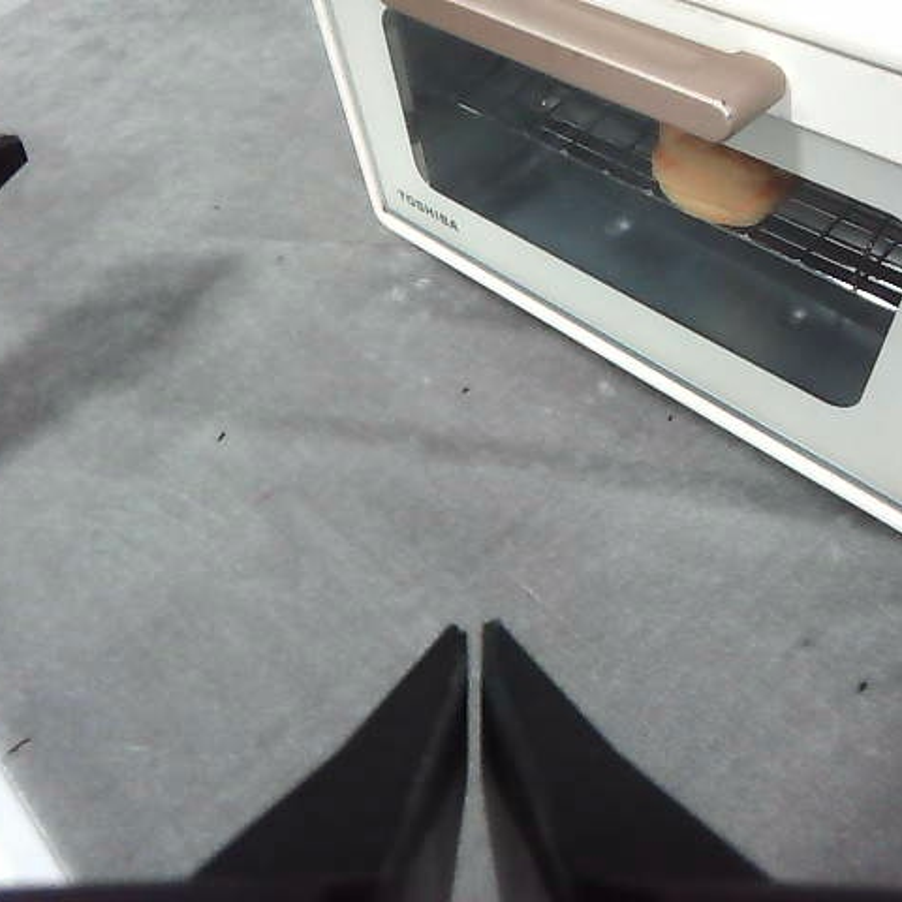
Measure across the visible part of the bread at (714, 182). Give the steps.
True size ~ 4.6 cm
Endpoints: (652, 158), (774, 207)
Size in the image = sqrt((774 - 652)**2 + (207 - 158)**2) = 131 px
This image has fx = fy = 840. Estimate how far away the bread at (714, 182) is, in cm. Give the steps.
Depth = focal length * true size / size in the image = 840 * 4.6 / 131 = 29.5 cm
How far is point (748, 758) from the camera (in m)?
0.308
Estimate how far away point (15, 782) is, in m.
0.335
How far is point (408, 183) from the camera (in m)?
0.419
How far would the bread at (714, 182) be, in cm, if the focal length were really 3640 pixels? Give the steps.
Depth = focal length * true size / size in the image = 3640 * 4.6 / 131 = 127.8 cm
